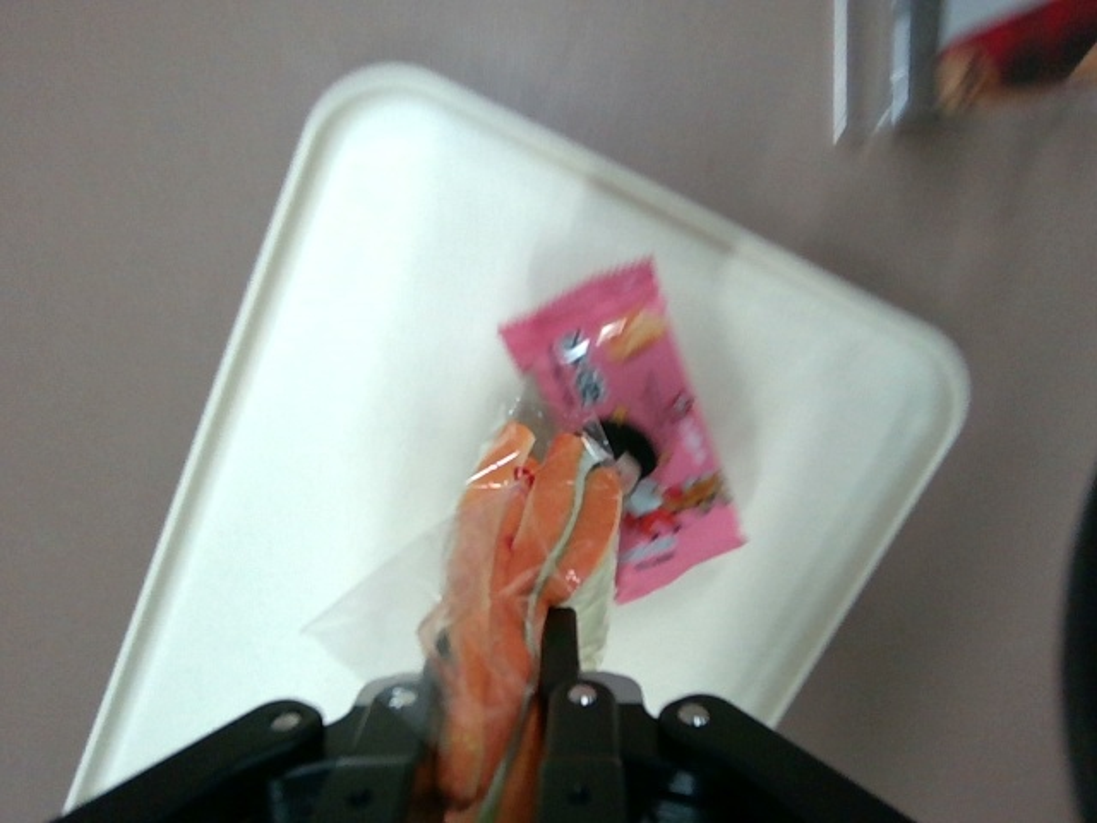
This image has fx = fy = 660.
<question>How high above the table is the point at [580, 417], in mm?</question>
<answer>Approx. 37 millimetres</answer>
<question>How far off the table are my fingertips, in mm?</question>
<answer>Approx. 114 millimetres</answer>
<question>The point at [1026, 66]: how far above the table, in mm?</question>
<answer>Approx. 49 millimetres</answer>
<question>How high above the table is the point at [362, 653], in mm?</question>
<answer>Approx. 125 millimetres</answer>
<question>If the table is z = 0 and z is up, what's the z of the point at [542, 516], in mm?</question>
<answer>Approx. 99 millimetres</answer>
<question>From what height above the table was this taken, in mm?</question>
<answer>Approx. 253 millimetres</answer>
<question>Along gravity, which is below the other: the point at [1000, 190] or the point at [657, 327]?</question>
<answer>The point at [1000, 190]</answer>
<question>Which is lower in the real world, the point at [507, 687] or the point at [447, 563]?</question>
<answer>The point at [447, 563]</answer>
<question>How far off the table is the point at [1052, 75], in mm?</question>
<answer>Approx. 50 millimetres</answer>
